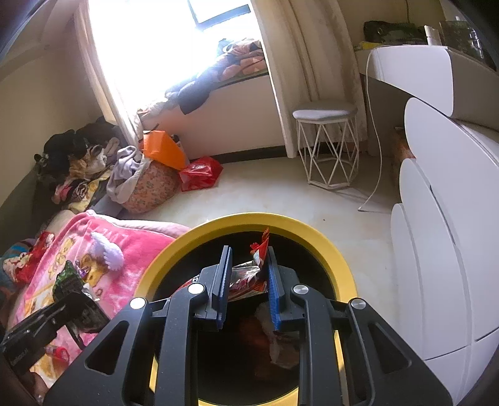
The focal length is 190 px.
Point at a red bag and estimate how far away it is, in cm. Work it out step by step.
Location: (203, 172)
Edge pixels: (180, 176), (222, 169)
Size in the image = √((222 - 180)² + (176 - 169)²) = 43 px
Actual size ≈ 36.0 cm
Depth = focal length · actual size / size in the image = 190 · 36.0 / 43 = 159.1 cm
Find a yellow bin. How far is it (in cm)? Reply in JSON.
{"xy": [336, 281], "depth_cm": 17.0}
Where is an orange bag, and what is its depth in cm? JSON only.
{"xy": [160, 147], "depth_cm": 137.2}
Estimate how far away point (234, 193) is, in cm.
130.4
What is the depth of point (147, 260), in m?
0.307
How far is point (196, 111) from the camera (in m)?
1.385
